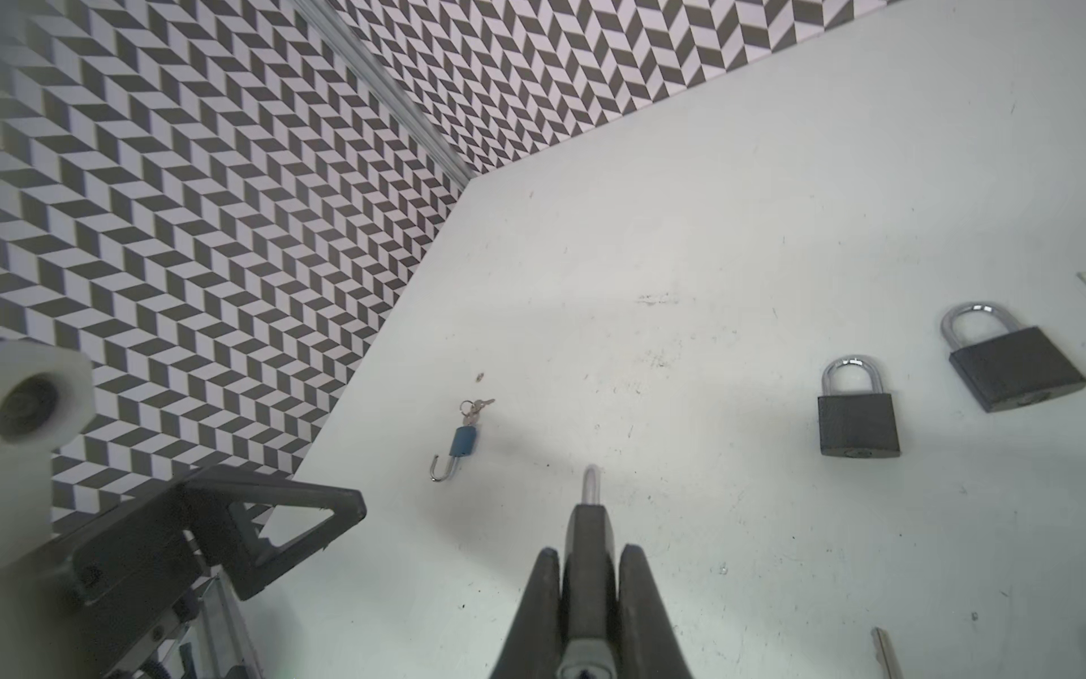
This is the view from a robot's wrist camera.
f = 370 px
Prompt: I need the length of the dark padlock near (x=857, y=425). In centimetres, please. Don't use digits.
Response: Six centimetres.

